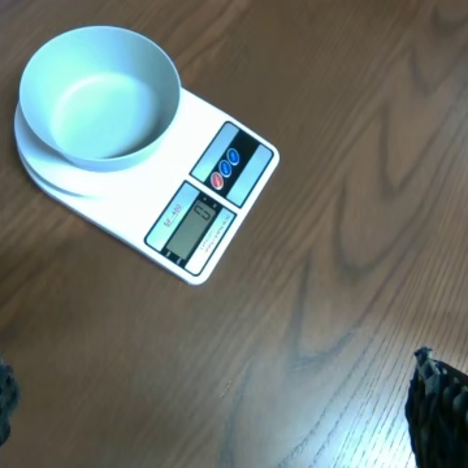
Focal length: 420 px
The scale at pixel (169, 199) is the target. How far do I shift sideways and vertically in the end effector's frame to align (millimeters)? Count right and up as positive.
[-40, -61]
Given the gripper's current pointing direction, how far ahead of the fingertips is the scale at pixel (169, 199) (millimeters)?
269
